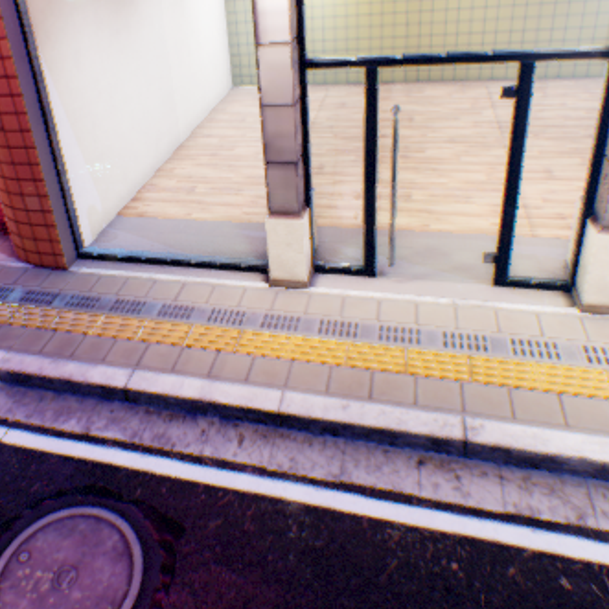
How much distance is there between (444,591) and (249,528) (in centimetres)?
126

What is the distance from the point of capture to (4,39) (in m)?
5.06

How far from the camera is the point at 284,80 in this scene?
5.04 meters

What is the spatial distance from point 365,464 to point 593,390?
1870 millimetres

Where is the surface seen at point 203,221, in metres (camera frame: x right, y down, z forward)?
(-1.36, -1.11, 7.61)

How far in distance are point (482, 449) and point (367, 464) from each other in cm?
83

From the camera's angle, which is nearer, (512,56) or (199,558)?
(199,558)

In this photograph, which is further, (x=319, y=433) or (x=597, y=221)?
(x=597, y=221)

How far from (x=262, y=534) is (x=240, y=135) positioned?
7431 millimetres

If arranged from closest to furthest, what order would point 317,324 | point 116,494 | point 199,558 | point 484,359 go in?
point 199,558 < point 116,494 < point 484,359 < point 317,324

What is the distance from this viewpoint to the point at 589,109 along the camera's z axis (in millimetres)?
10292

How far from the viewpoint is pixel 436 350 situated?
556 centimetres

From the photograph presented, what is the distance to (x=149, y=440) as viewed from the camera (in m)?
4.99

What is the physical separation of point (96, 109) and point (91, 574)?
523 centimetres

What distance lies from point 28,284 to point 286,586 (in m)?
4.34

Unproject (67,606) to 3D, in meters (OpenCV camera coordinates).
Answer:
(-1.56, 1.90, 3.96)

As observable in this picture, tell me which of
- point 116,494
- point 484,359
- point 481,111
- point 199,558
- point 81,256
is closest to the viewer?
point 199,558

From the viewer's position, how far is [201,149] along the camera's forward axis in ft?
31.8

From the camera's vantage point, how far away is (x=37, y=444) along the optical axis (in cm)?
496

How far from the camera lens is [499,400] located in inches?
201

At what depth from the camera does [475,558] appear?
4.32 metres

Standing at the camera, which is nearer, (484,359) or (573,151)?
(484,359)

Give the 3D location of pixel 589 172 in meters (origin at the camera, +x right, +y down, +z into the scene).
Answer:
(2.40, -1.20, 5.46)
